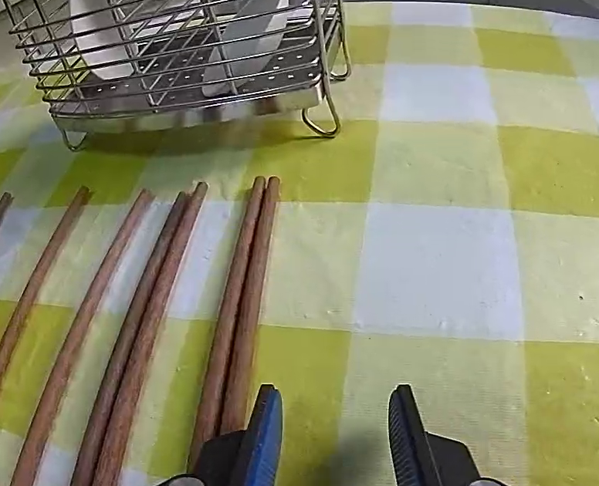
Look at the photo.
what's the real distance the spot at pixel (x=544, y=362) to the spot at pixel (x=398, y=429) 0.063 metres
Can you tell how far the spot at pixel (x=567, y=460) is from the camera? 0.110 metres
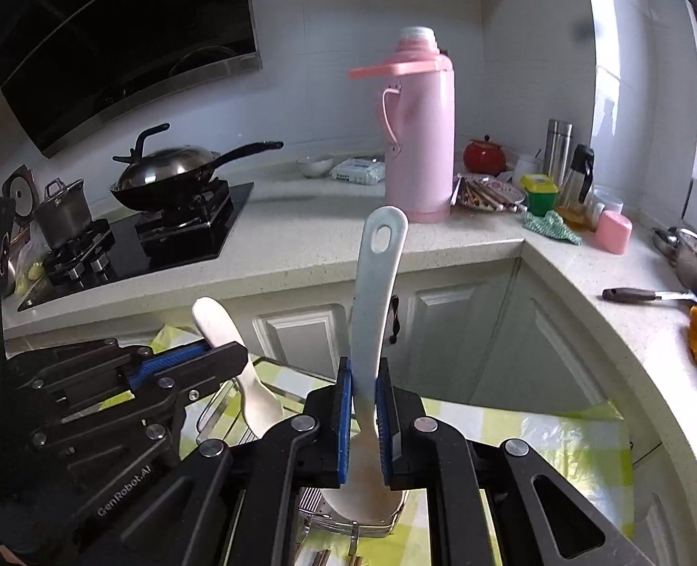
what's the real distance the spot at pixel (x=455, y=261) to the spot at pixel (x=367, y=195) 0.294 metres
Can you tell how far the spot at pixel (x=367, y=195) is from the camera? 0.672 metres
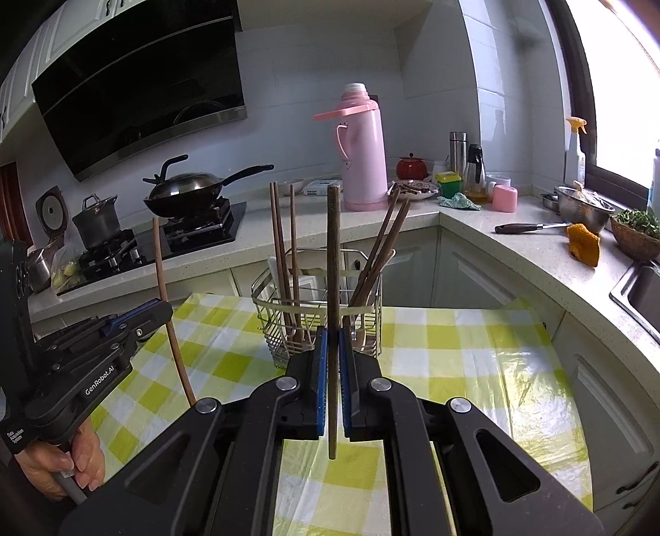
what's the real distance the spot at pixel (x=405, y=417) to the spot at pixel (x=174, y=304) 0.723 metres
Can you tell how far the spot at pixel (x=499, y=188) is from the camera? 0.608 metres
